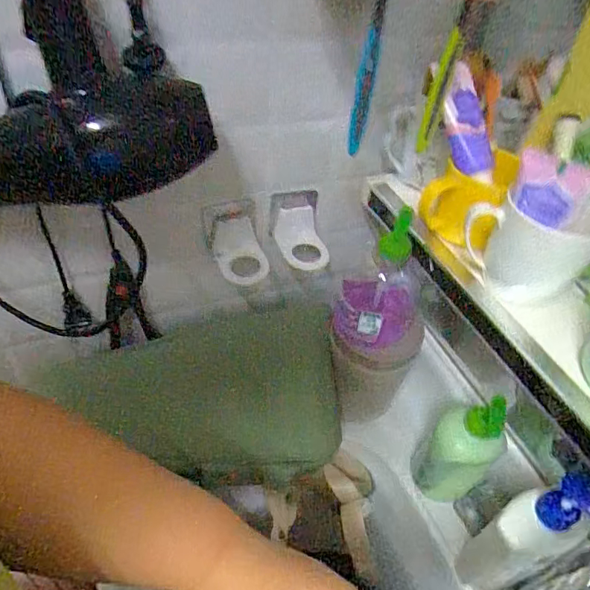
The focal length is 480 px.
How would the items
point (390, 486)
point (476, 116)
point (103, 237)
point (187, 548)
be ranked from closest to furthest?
1. point (187, 548)
2. point (476, 116)
3. point (103, 237)
4. point (390, 486)

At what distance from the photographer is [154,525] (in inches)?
11.18

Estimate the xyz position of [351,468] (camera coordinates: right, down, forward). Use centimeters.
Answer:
(7.2, 22.2, 61.6)

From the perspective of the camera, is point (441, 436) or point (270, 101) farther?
point (441, 436)

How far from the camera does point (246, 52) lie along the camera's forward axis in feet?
1.04

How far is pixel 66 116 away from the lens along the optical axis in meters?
0.34

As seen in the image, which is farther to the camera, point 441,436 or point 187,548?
point 441,436

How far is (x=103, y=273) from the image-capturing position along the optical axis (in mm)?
507

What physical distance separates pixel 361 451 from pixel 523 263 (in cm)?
33.9

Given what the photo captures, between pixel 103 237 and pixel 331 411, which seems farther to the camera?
pixel 331 411

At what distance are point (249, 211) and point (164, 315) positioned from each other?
16.1cm

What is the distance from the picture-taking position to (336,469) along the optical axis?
61.6cm

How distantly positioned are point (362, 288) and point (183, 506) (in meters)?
0.33

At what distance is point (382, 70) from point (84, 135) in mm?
266

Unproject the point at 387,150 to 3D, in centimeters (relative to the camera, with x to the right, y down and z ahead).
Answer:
(10.5, -16.4, 54.7)

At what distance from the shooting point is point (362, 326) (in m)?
0.52

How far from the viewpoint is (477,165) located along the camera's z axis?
0.43 meters

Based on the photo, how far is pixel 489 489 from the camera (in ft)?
1.81

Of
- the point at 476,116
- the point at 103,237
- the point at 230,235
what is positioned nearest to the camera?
the point at 476,116

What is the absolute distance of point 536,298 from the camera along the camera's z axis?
1.319 feet

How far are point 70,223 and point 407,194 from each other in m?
0.35

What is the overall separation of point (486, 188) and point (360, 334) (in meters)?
0.20

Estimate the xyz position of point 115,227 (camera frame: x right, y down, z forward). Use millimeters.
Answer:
(-172, -65, 462)
